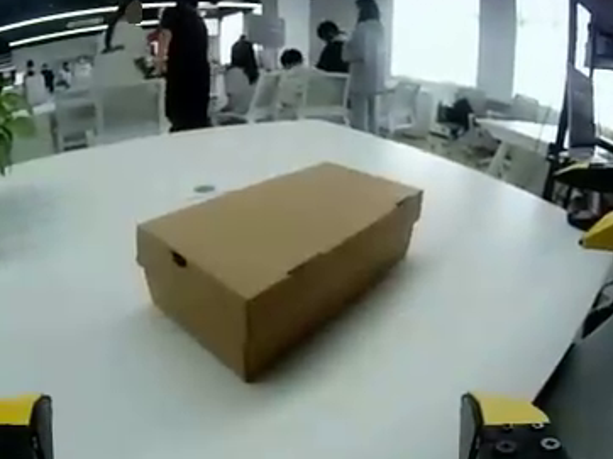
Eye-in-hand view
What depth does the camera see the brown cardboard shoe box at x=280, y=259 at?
27.6 cm
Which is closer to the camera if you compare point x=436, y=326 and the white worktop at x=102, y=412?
the white worktop at x=102, y=412
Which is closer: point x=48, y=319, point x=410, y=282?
point x=48, y=319
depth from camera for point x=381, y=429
23.8 cm
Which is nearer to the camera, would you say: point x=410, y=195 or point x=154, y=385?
point x=154, y=385
